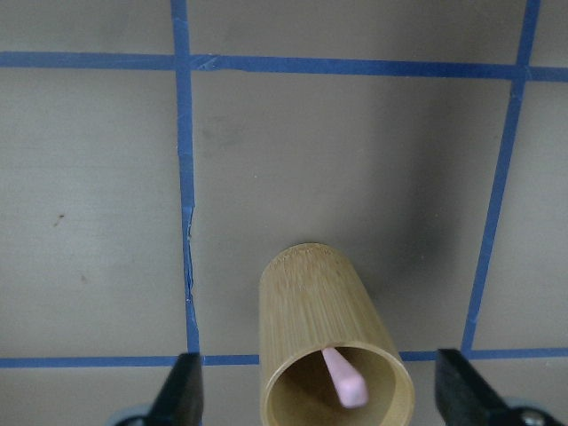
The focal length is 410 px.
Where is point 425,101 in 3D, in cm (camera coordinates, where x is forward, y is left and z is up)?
(29.2, -9.9, 7.9)

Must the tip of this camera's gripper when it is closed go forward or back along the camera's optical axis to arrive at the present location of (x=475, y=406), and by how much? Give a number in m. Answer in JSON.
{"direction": "back", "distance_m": 0.044}

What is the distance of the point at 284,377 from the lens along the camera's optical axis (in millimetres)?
270

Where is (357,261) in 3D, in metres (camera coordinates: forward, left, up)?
(0.330, -0.057, -0.039)

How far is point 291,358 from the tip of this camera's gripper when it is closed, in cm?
4.8

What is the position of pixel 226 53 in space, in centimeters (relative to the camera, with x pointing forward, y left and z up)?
(27.4, 3.9, 10.6)

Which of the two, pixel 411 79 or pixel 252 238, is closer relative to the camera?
pixel 411 79

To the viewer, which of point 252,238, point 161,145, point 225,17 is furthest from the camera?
point 252,238

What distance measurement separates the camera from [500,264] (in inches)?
13.32

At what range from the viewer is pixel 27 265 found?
31.3cm

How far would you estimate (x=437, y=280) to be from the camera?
34.0 cm

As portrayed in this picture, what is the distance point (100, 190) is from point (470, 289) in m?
0.303

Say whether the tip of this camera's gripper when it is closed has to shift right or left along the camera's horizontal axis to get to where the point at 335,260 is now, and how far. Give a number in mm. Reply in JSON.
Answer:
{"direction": "right", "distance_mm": 24}

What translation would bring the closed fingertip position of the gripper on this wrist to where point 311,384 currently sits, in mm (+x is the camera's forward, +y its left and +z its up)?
(119, -5, -59)

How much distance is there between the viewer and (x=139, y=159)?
0.293m

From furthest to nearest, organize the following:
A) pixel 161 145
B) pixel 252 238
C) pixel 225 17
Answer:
1. pixel 252 238
2. pixel 161 145
3. pixel 225 17

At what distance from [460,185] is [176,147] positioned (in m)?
0.213

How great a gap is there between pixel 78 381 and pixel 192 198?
19.3 cm

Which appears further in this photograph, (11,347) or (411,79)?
(11,347)

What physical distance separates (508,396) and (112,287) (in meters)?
0.367

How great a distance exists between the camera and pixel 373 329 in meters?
0.224

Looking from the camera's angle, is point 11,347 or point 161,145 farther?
point 11,347

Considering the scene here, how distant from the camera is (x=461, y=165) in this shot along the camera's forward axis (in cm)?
30.9

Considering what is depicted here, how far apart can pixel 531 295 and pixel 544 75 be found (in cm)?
17.9

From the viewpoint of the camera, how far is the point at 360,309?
24.1 cm

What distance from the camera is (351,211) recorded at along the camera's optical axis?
1.036 ft

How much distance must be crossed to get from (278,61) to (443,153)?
0.452ft
